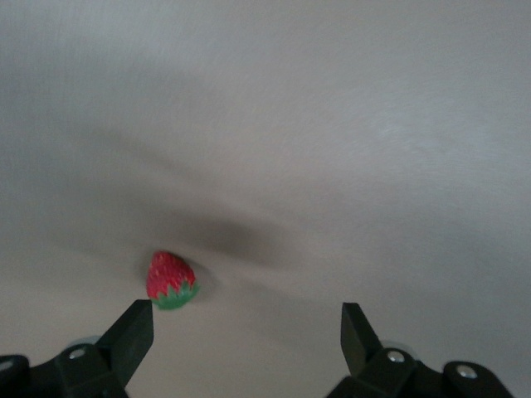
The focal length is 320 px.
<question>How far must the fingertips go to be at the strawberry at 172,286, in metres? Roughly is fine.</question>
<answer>0.06</answer>
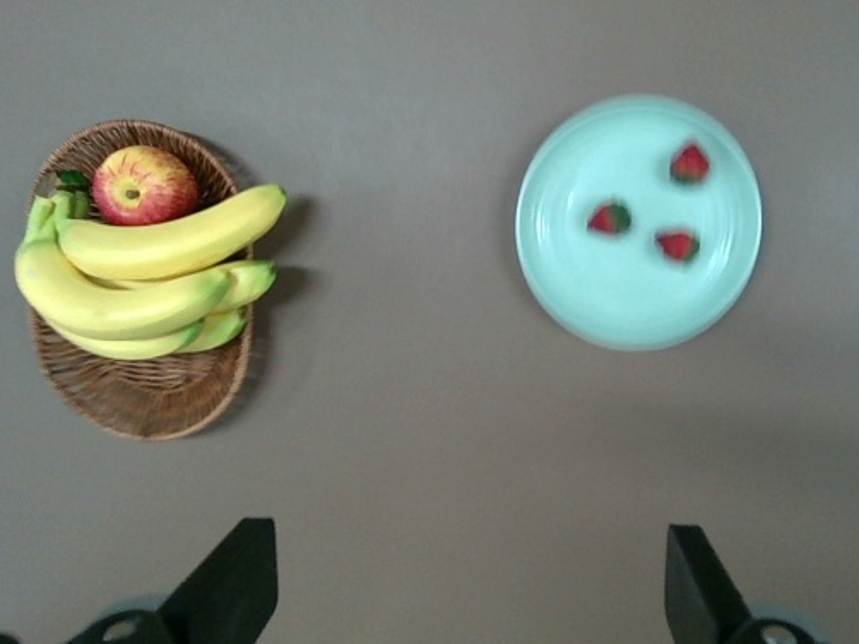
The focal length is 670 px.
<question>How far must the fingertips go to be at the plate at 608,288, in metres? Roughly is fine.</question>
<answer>0.42</answer>
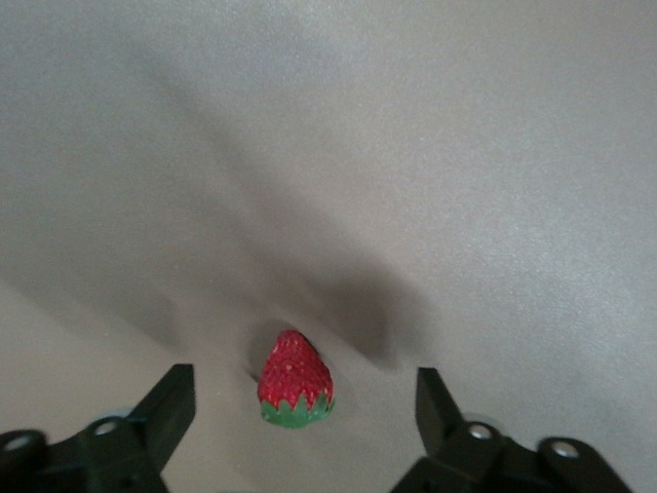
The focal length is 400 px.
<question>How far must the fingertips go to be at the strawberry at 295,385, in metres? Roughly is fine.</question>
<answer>0.02</answer>
